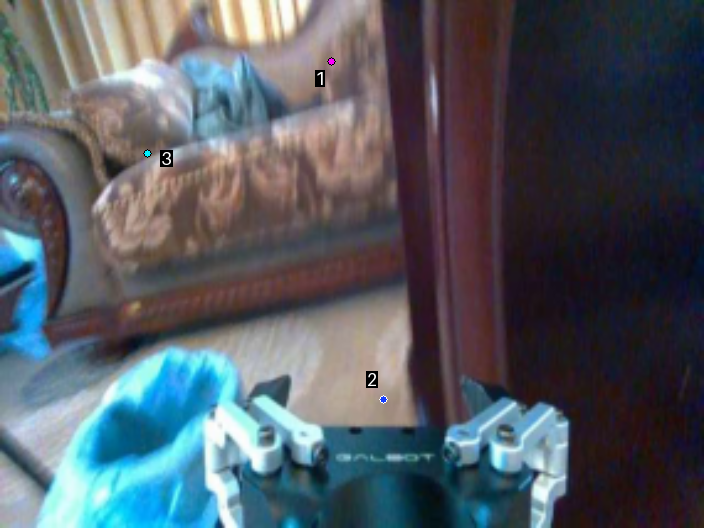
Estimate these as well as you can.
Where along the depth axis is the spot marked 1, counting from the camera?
59.8 inches
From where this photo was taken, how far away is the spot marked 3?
42.8 inches
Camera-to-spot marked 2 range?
34.0 inches
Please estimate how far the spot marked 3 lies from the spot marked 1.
31.2 inches
